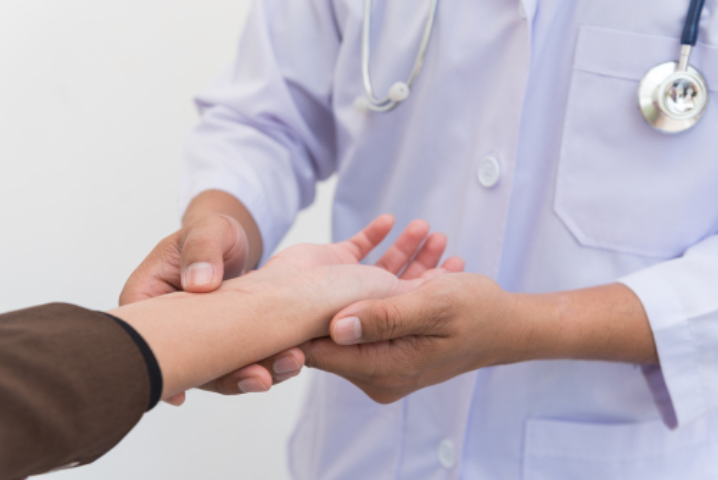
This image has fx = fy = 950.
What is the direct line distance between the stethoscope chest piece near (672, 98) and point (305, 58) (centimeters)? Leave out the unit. 29.0
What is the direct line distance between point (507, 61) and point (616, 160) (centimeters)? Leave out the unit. 9.9
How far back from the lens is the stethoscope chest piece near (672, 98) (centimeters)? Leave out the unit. 59.3
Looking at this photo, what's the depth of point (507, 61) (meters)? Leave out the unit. 0.642
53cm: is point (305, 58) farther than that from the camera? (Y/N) Y
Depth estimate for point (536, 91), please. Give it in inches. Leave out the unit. 25.0
